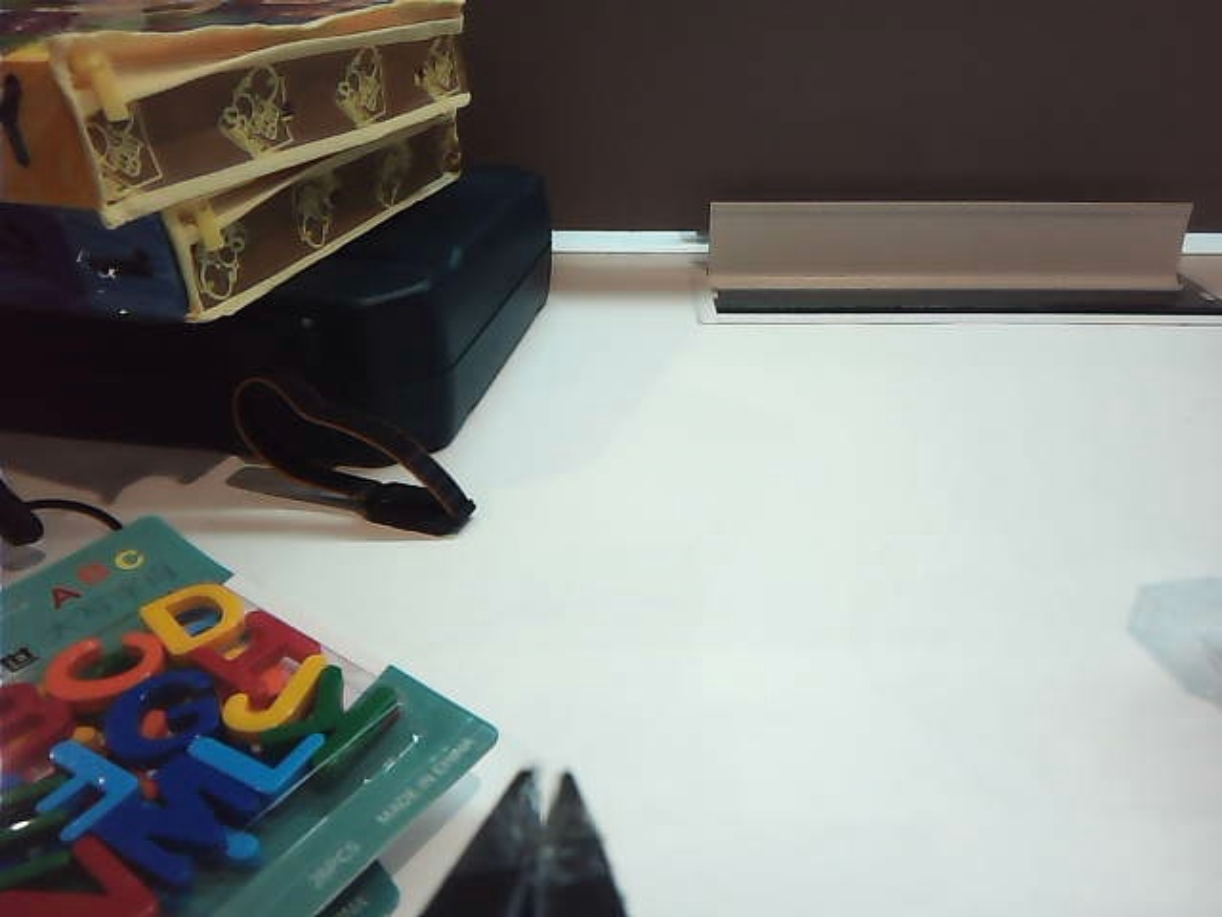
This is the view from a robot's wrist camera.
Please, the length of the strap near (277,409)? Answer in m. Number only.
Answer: 0.120
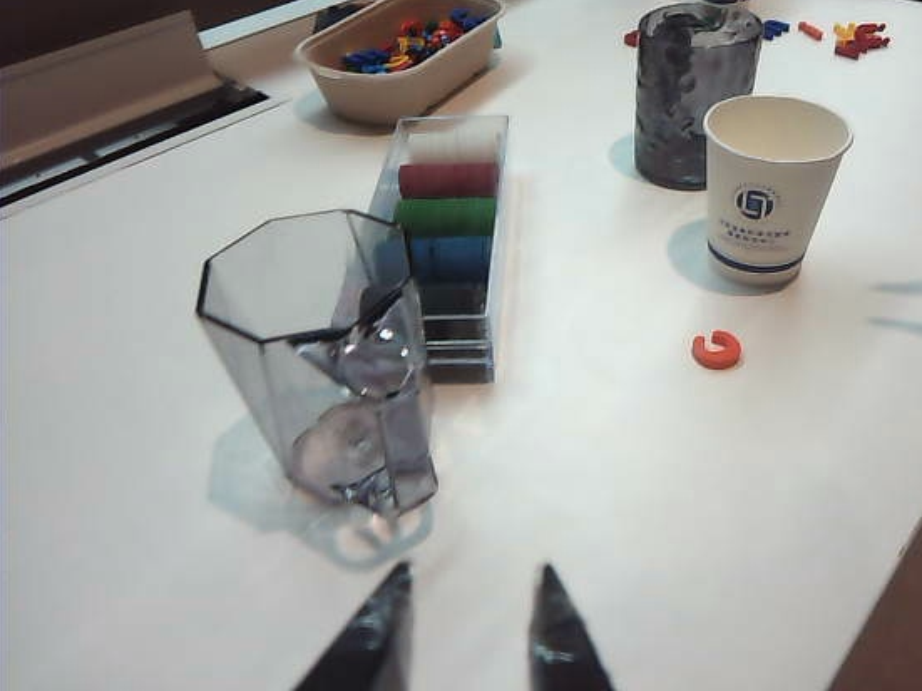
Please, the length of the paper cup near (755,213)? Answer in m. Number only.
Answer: 0.102
